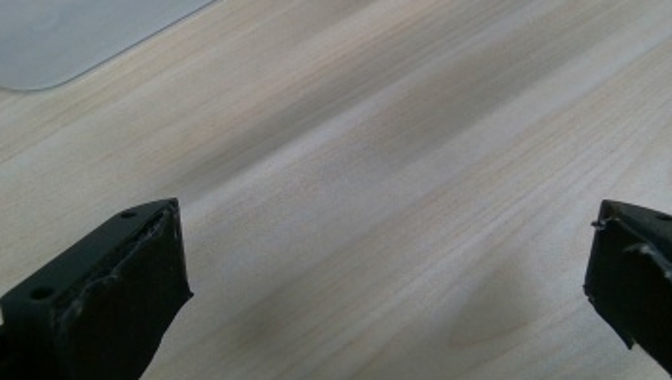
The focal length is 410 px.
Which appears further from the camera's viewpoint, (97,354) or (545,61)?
(545,61)

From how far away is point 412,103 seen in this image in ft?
0.43

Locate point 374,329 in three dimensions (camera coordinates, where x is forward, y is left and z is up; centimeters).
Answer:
(11.5, -1.1, -3.9)

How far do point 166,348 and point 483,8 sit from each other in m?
0.15

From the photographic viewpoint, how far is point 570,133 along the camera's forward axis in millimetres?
126

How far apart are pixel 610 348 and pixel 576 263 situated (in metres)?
0.02

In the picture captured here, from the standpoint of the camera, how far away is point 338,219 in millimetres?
124

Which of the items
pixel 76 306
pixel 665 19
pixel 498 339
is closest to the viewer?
pixel 76 306

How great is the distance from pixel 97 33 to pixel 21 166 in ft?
0.17

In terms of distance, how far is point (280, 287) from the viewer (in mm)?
120

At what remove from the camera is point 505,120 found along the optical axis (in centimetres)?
12.8

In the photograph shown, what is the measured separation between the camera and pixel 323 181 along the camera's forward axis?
127mm

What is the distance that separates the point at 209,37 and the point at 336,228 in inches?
3.14

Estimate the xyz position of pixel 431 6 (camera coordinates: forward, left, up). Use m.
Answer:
(0.140, -0.033, 0.063)

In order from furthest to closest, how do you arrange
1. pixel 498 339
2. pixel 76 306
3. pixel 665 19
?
pixel 665 19, pixel 498 339, pixel 76 306

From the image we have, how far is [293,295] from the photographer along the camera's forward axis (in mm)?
119

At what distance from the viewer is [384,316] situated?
0.12 metres

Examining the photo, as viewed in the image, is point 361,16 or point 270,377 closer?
point 270,377

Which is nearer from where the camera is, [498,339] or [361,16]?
[498,339]

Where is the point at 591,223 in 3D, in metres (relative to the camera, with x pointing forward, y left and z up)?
(0.119, -0.075, -0.010)

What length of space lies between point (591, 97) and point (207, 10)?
0.13 m

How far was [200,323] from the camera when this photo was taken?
11.9cm

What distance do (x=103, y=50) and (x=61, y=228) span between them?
62 millimetres
